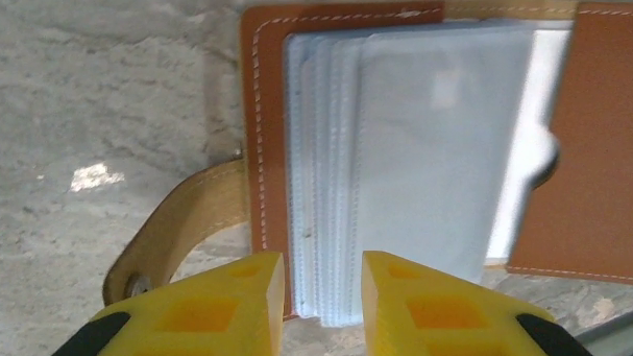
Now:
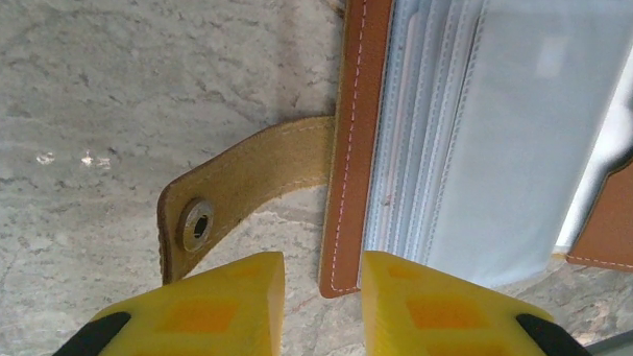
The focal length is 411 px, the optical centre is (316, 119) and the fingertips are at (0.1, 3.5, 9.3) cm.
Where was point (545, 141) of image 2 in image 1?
[456, 165]
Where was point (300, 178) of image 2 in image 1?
[222, 220]
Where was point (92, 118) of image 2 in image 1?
[2, 183]
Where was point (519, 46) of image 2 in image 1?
[409, 83]
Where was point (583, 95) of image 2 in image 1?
[489, 119]
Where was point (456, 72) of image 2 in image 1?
[349, 113]
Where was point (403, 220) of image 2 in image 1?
[323, 250]
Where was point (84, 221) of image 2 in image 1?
[9, 276]
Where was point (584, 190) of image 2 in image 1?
[512, 205]
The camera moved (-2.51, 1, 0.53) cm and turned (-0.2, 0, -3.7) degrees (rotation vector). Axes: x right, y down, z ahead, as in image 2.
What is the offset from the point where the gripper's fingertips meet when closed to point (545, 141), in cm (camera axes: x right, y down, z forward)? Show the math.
In image 1: (456, 165)
Lens distortion: small
With the camera's turn undone = (456, 165) rotated by (0.2, 0, 3.7) degrees = (453, 172)
Parallax in x = 453 − 545 = -92 px
Pixels from centre = 453 − 316 = 137 px
Depth = (focal length × move right − pixels from centre × move ahead) / parallax = (411 × (-2.51) − 137 × 0.53) / (-92) = (-1031.61 − 72.61) / (-92) = -1104.22 / (-92) = 12.0 cm
Right of the camera = (x − centre x) × depth / focal length = (545 − 316) × 12.0 / 411 = 6.7 cm
Down from the camera = (y − centre y) × depth / focal length = (141 − 119) × 12.0 / 411 = 0.6 cm
Offset = (right, down, depth) − fingertips = (6.7, 0.6, 12.0) − (0.1, 3.5, 9.3) = (6.6, -2.9, 2.7) cm
If I closed now, would that point be between the fingertips? no
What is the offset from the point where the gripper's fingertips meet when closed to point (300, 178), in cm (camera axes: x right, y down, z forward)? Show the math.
In image 1: (222, 220)
Lens distortion: small
With the camera's turn undone = (222, 220) rotated by (0.2, 0, 3.7) degrees = (216, 212)
Parallax in x = 216 − 300 = -84 px
Pixels from centre = 216 − 316 = -100 px
Depth = (focal length × move right − pixels from centre × move ahead) / parallax = (411 × (-2.51) − (-100) × 0.53) / (-84) = (-1031.61 − (-53)) / (-84) = -978.61 / (-84) = 11.7 cm
Right of the camera = (x − centre x) × depth / focal length = (300 − 316) × 11.7 / 411 = -0.5 cm
Down from the camera = (y − centre y) × depth / focal length = (178 − 119) × 11.7 / 411 = 1.7 cm
Offset = (right, down, depth) − fingertips = (-0.5, 1.7, 11.7) − (0.1, 3.5, 9.3) = (-0.6, -1.8, 2.4) cm
If I closed now, would that point be between the fingertips? no
